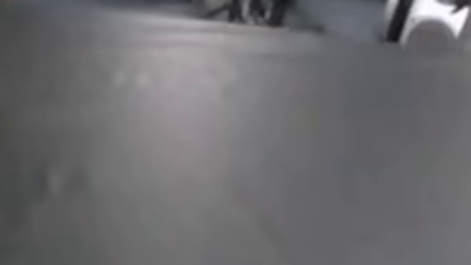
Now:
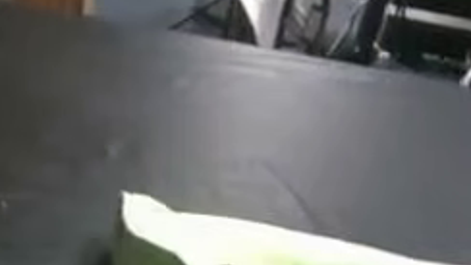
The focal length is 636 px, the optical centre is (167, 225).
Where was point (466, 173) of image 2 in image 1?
[418, 154]
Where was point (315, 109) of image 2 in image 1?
[261, 93]
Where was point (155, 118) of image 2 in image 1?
[95, 127]
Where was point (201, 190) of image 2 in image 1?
[154, 216]
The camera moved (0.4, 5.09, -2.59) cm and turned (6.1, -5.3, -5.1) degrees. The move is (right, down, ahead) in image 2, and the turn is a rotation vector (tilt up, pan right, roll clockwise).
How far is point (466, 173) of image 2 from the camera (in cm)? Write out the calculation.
Same point in image 1: (418, 154)
Lens distortion: small
Without the rotation = (418, 154) rotated by (-6.1, 5.3, 5.1) degrees = (490, 246)
Parallax in y = 246 - 173 = 73 px
Pixels from centre = 246 - 225 = 21 px
Depth = (focal length * move down - pixels from centre * move ahead) / parallax = (636 * 5.09 - 21 * (-2.59)) / 73 = (3237.24 - (-54.39)) / 73 = 3291.63 / 73 = 45.1 cm
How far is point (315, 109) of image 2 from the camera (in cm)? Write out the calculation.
Same point in image 1: (261, 93)
Lens distortion: small
Without the rotation = (261, 93) rotated by (-6.1, 5.3, 5.1) degrees = (329, 172)
Parallax in y = 172 - 109 = 63 px
Pixels from centre = 172 - 225 = -53 px
Depth = (focal length * move down - pixels from centre * move ahead) / parallax = (636 * 5.09 - (-53) * (-2.59)) / 63 = (3237.24 - 137.27) / 63 = 3099.97 / 63 = 49.2 cm
